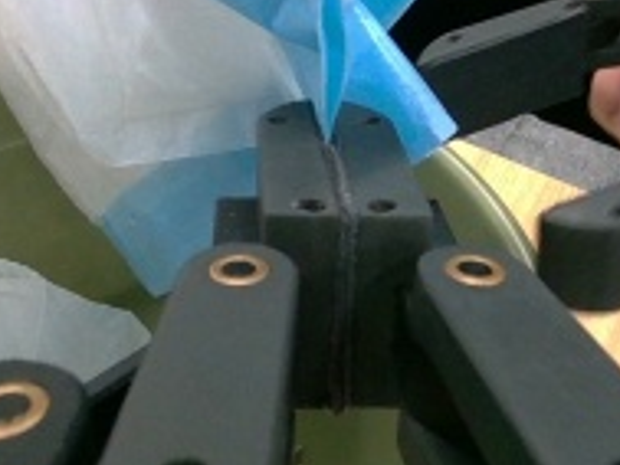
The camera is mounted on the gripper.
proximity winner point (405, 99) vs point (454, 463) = point (454, 463)
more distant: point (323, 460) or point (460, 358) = point (323, 460)
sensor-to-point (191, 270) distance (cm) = 7.5
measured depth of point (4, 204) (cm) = 25.6
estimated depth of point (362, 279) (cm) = 8.7
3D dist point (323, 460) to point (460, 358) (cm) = 29.3
